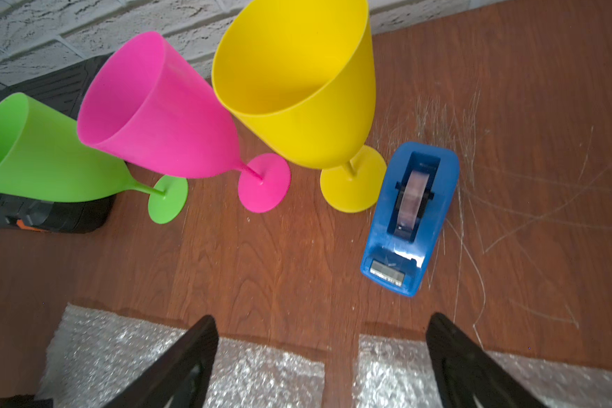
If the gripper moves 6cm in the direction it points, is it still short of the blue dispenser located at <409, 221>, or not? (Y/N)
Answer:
Y
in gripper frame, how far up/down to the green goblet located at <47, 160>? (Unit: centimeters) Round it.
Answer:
up by 2
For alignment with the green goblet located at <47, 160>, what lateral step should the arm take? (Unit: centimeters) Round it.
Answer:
left by 24
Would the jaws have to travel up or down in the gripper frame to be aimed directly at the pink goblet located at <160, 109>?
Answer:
up
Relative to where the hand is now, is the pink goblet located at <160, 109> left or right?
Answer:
left
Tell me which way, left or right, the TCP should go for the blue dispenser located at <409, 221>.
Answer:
right
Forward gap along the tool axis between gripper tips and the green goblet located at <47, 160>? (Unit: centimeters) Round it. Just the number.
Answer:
13
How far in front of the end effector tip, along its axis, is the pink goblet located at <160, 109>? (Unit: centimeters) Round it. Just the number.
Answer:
9
